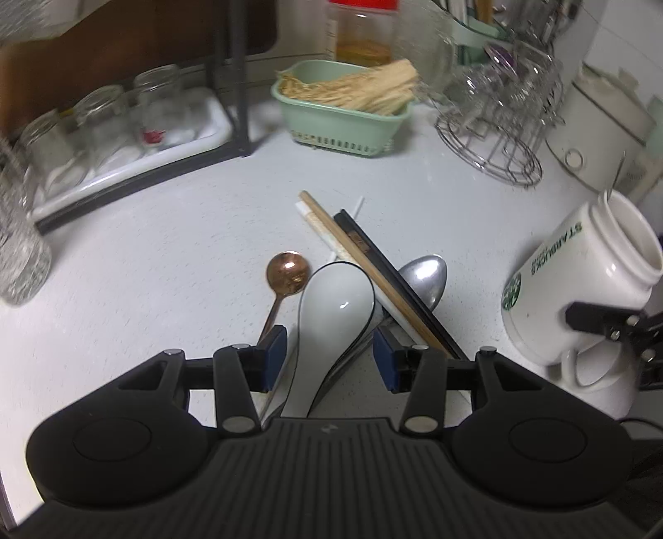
Along the viewing direction, how far away is the spot at pixel (518, 452)? Give it in centimetres. Just the number.
Answer: 4.5
Am I right that the spot at pixel (419, 94) is closer to the camera than the spot at pixel (257, 321), or not? True or false?
Answer: False
Distance, the spot at pixel (518, 452) to the spot at pixel (419, 94)? Give it in centimetres. Just the number.
Answer: 46.8
